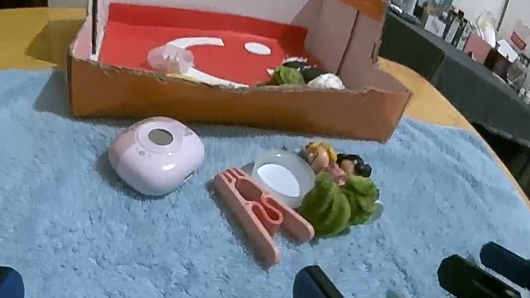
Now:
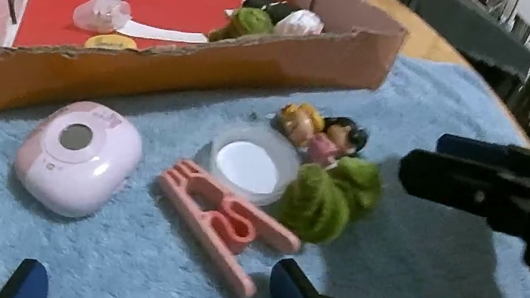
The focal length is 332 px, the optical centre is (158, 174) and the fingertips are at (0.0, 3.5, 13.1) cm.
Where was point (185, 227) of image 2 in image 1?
[231, 214]
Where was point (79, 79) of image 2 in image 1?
[159, 102]
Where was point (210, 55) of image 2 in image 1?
[258, 96]
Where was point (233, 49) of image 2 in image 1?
[275, 93]
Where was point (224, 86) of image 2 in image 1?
[264, 125]
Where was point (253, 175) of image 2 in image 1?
[283, 186]
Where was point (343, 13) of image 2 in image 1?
[361, 77]
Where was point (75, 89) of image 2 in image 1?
[153, 109]
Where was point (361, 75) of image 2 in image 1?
[372, 129]
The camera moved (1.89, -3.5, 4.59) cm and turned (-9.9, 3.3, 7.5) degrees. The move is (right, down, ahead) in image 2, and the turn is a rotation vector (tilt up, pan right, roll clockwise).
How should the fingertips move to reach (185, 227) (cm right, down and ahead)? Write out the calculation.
In image 1: (231, 214)
Lens distortion: small
With the camera's turn undone = (231, 214) rotated by (9.9, -3.3, -7.5) degrees = (212, 148)
Disparity in y = 148 − 227 = -79 px
Pixels from centre = 148 − 174 = -26 px
Depth = (focal length × move down − pixels from centre × move ahead) / disparity = (332 × (-3.5) − (-26) × 4.59) / (-79) = (-1162 − (-119.34)) / (-79) = -1042.66 / (-79) = 13.2 cm
Right of the camera = (x − centre x) × depth / focal length = (185 − 158) × 13.2 / 332 = 1.1 cm
Down from the camera = (y − centre y) × depth / focal length = (227 − 174) × 13.2 / 332 = 2.1 cm
From the fingertips = (right, down, depth) − fingertips = (1.1, 2.1, 13.2) − (0.0, 3.5, 13.1) = (1.1, -1.4, 0.1) cm
Between the fingers? maybe
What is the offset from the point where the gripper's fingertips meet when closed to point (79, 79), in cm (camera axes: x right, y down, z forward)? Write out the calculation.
In image 1: (159, 102)
Lens distortion: too large to triangulate
Depth by eye ≈ 14.8 cm
Right of the camera ≈ -3.7 cm
Down from the camera ≈ -4.4 cm
From the fingertips = (right, down, depth) − fingertips = (-3.7, -4.4, 14.8) − (0.0, 3.5, 13.1) = (-3.7, -7.9, 1.7) cm
Between the fingers? no
